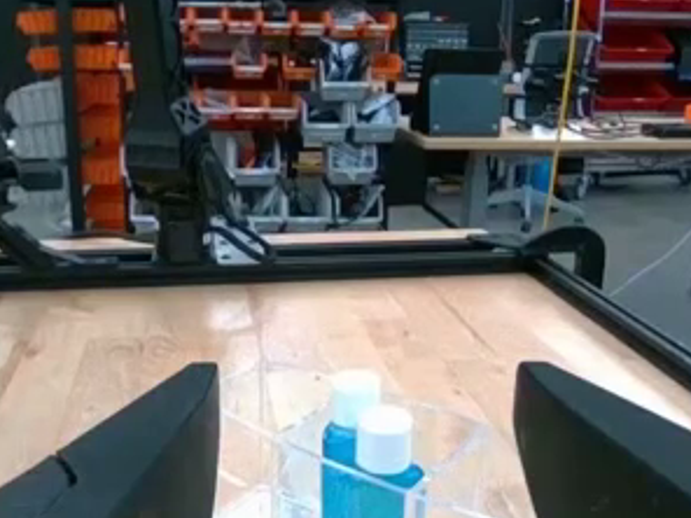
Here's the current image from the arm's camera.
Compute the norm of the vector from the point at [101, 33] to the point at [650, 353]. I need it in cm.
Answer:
Looks like 221.3 cm.
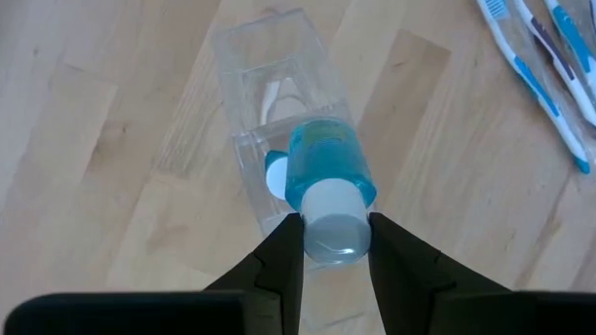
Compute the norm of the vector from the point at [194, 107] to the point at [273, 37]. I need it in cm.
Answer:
Looks like 8.1 cm.
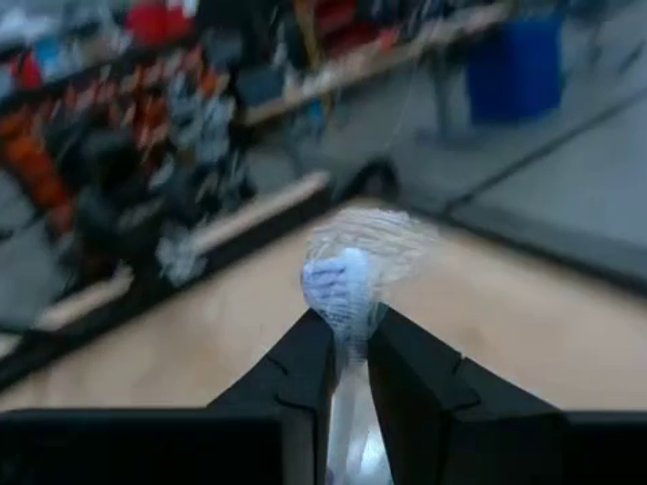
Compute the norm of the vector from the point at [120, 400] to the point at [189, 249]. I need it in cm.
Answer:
Looks like 27.8 cm.
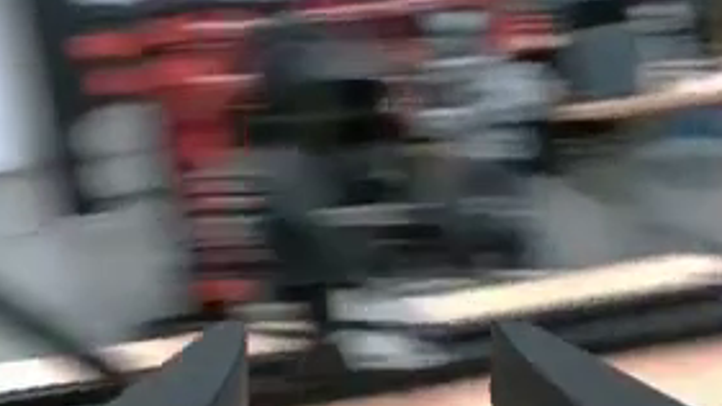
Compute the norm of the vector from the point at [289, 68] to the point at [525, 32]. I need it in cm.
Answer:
Looks like 187.1 cm.
